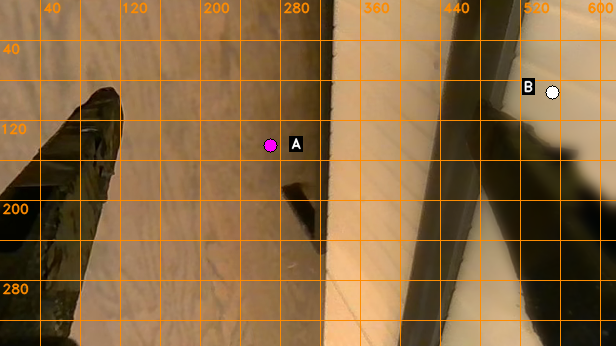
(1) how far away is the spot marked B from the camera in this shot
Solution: 16.8 cm
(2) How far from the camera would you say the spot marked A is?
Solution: 49.9 cm
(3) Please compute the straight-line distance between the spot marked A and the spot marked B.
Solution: 35.3 cm
